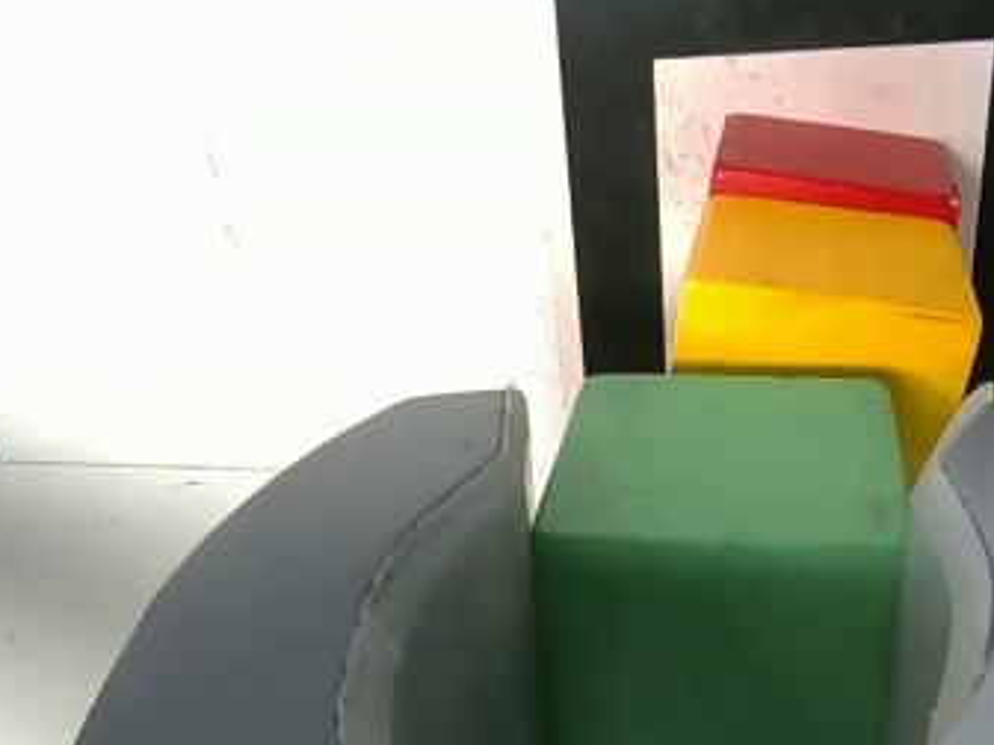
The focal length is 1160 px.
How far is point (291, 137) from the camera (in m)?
0.241
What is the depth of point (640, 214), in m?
0.234
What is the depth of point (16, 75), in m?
0.246
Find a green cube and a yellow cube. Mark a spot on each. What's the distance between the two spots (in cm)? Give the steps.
Green cube: at (744, 580), depth ≈ 11.5 cm
Yellow cube: at (803, 288), depth ≈ 15.4 cm
Difference across the image ≈ 4.0 cm
Depth difference = 15.4 - 11.5 = 3.9 cm
Straight-line distance = √(difference across the image² + depth difference²) = √(4.0² + 3.9²) = 5.6 cm
